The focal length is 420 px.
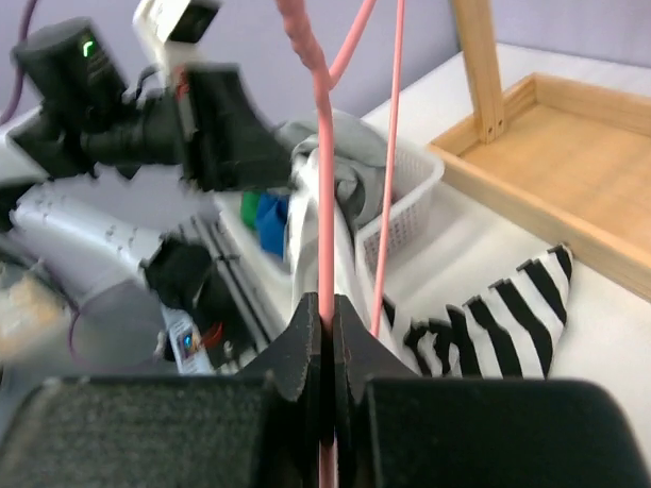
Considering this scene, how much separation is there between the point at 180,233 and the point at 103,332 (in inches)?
9.65

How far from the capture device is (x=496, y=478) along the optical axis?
0.094 ft

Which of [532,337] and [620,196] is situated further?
[620,196]

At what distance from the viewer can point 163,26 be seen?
0.994 ft

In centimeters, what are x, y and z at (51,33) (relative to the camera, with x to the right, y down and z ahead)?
(-20.8, -16.0, 32.0)

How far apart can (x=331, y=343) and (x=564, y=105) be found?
27.82 inches

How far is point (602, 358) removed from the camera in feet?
1.315

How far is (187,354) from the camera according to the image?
0.622 m

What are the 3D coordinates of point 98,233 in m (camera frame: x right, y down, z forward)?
(-0.299, -0.014, 0.551)

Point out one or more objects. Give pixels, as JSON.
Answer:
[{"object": "hanger", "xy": [323, 194]}]

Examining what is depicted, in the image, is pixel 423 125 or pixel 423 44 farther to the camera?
pixel 423 44

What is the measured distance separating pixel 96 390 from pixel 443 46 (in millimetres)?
1073

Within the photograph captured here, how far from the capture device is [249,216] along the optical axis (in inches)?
24.28

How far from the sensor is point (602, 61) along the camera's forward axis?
72.1cm

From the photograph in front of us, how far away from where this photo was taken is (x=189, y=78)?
1.013 feet

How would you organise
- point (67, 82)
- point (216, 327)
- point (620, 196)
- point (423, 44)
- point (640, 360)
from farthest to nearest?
1. point (423, 44)
2. point (216, 327)
3. point (620, 196)
4. point (640, 360)
5. point (67, 82)

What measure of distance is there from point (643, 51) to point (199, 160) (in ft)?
2.355

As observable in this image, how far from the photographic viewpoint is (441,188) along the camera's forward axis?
655 mm
